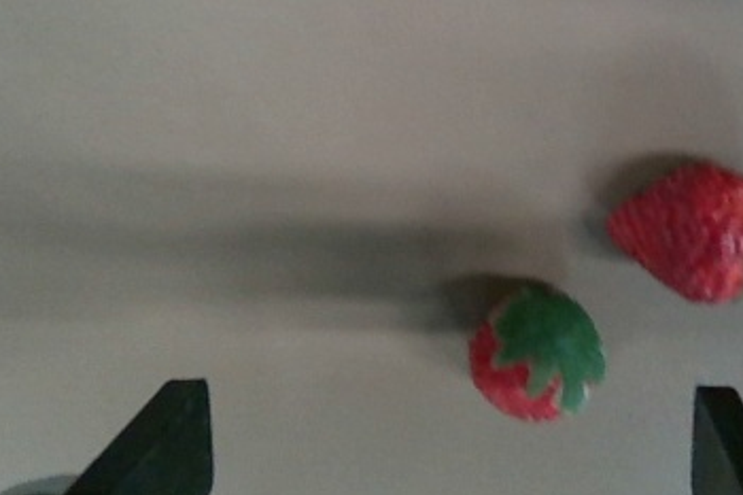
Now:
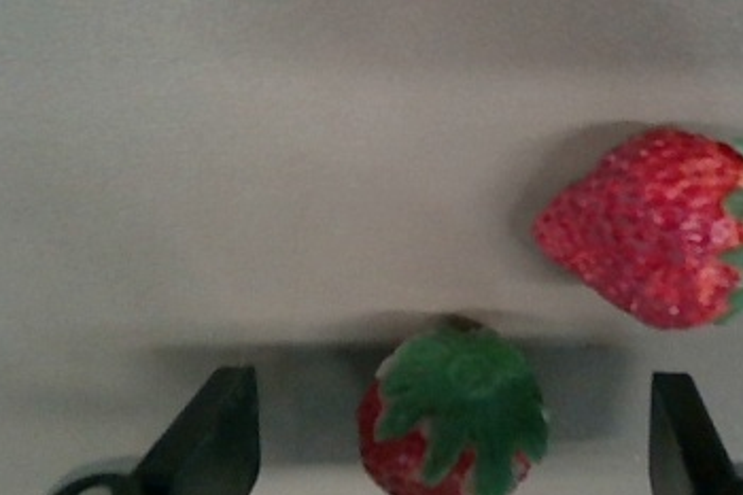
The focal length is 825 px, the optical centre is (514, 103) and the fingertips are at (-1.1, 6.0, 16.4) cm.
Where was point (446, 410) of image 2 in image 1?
[543, 352]
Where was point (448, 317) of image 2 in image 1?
[534, 283]
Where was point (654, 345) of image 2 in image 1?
[688, 311]
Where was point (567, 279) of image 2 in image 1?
[630, 261]
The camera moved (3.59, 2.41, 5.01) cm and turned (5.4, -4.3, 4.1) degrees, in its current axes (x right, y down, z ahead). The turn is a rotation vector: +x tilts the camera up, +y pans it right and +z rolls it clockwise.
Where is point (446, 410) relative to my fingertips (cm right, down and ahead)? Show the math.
Match in image 1: (543, 352)
Lens distortion: small
With the camera's turn undone = (543, 352) rotated by (-5.4, 4.3, -4.1) degrees = (629, 436)
Shift in x = 629 - 446 = 183 px
Pixels from centre = 629 - 514 = 115 px
Depth = (focal length · move right - pixels from centre · move ahead) / shift = (825 · 3.59 - 115 · 5.01) / 183 = (2961.75 - 576.15) / 183 = 2385.6 / 183 = 13.0 cm
Right of the camera = (x - centre x) · depth / focal length = (446 - 514) · 13.0 / 825 = -1.1 cm
Down from the camera = (y - centre y) · depth / focal length = (410 - 103) · 13.0 / 825 = 4.8 cm
From the fingertips = (right, down, depth) - fingertips = (-1.1, 4.8, 13.0) - (-1.1, 6.0, 16.4) = (0.0, -1.2, -3.4) cm
Between the fingers? maybe
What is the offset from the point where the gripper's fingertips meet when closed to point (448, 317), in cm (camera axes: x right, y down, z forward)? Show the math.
Match in image 1: (534, 283)
Lens distortion: small
With the camera's turn undone = (534, 283) rotated by (-5.4, 4.3, -4.1) degrees = (614, 363)
Shift in x = 614 - 448 = 166 px
Pixels from centre = 614 - 514 = 100 px
Depth = (focal length · move right - pixels from centre · move ahead) / shift = (825 · 3.59 - 100 · 5.01) / 166 = (2961.75 - 501) / 166 = 2460.75 / 166 = 14.8 cm
Right of the camera = (x - centre x) · depth / focal length = (448 - 514) · 14.8 / 825 = -1.2 cm
Down from the camera = (y - centre y) · depth / focal length = (317 - 103) · 14.8 / 825 = 3.8 cm
From the fingertips = (right, down, depth) - fingertips = (-1.2, 3.8, 14.8) - (-1.1, 6.0, 16.4) = (-0.1, -2.2, -1.6) cm
Between the fingers? no
